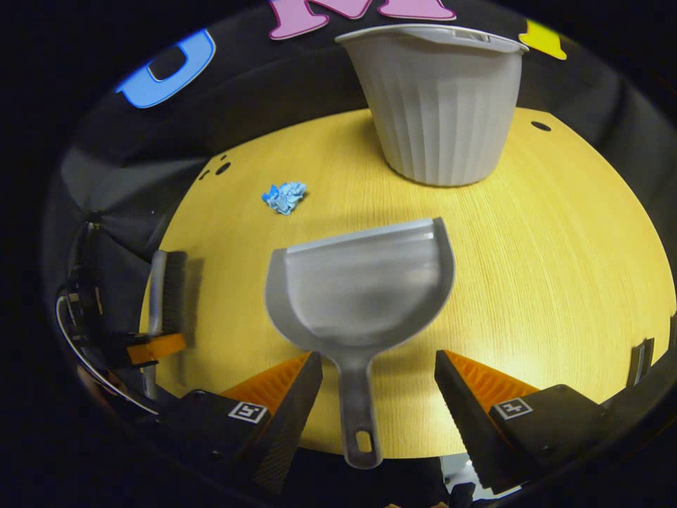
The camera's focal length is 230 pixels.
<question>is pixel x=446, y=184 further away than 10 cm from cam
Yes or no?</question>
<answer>yes</answer>
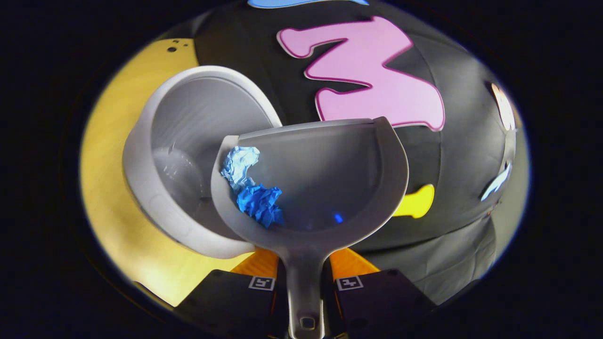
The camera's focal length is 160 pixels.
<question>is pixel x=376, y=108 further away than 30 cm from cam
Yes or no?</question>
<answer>no</answer>
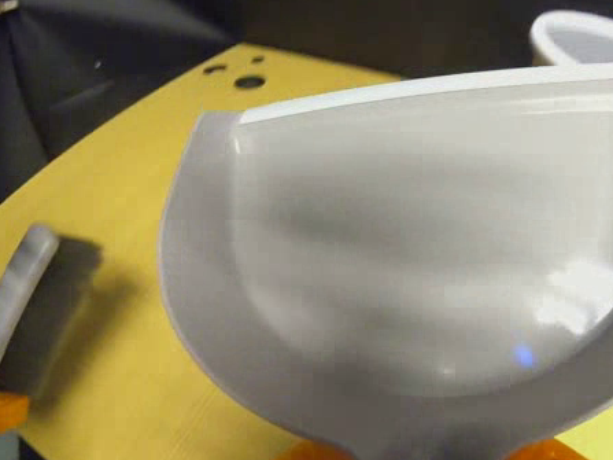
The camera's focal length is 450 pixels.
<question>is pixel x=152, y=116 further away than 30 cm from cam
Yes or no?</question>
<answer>yes</answer>
